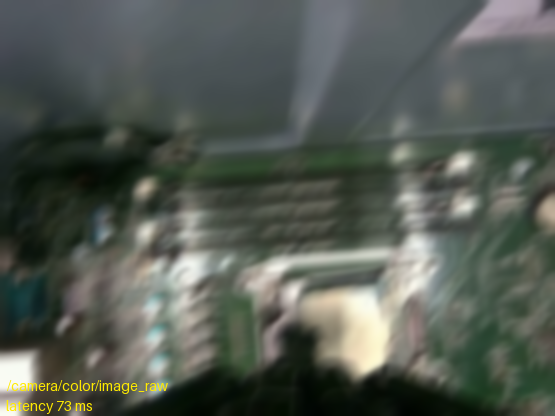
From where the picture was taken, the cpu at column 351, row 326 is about 17 cm away.
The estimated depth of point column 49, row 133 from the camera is 12 cm.
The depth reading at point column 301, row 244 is 18 cm.
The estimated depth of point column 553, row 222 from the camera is 17 cm.
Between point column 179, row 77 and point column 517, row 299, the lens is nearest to point column 179, row 77.
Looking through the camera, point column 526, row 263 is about 18 cm away.
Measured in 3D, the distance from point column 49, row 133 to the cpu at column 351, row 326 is 15 cm.
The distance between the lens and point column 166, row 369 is 17 cm.
